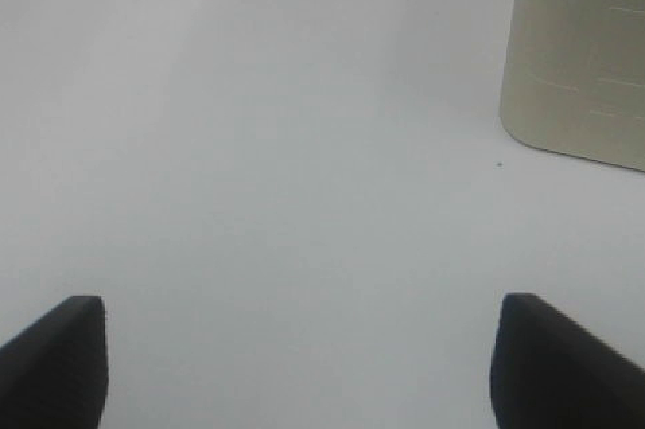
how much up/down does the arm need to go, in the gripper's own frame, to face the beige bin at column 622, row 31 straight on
1.3 cm up

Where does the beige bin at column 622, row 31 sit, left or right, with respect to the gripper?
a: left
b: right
b: right

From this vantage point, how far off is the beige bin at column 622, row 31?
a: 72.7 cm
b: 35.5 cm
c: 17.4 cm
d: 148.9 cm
b: 35.5 cm

